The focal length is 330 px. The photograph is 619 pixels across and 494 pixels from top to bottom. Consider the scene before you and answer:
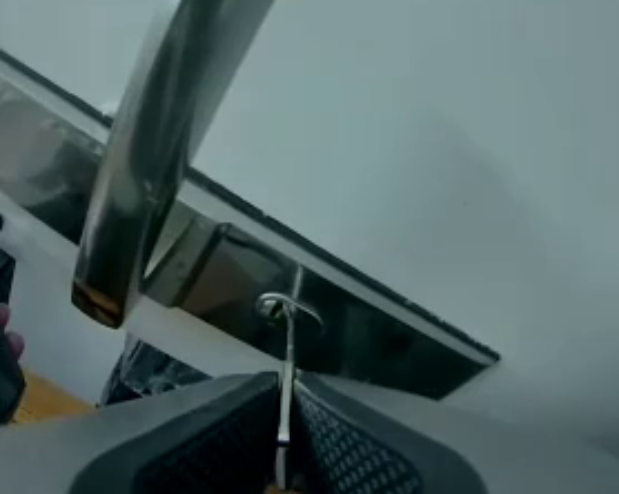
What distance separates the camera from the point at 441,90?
113mm

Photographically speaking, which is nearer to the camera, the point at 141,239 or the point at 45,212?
the point at 141,239

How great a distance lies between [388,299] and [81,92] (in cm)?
17.5

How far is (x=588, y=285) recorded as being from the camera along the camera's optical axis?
157 mm

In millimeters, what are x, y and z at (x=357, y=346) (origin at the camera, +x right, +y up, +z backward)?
(26, -53, -178)

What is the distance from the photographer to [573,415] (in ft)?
0.756

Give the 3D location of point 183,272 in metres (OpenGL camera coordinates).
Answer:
(-0.060, -0.013, -0.154)

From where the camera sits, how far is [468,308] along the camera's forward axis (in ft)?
0.554

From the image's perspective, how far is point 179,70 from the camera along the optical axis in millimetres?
58

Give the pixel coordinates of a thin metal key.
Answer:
(283, 401)

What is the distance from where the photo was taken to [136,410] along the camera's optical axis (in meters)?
0.075

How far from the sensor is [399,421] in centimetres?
7.6

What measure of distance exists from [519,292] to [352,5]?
0.157 meters

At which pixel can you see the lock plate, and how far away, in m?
[257, 250], 0.148 m

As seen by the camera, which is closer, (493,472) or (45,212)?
(493,472)

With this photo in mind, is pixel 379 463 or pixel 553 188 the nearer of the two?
pixel 379 463

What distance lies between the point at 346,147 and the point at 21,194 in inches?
6.79

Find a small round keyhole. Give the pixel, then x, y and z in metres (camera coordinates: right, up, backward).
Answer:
(288, 310), at (-0.010, -0.032, -0.166)

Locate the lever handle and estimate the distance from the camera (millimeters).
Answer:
[177, 105], 63 millimeters

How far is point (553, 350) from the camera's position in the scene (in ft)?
0.608

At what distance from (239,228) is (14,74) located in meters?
0.133
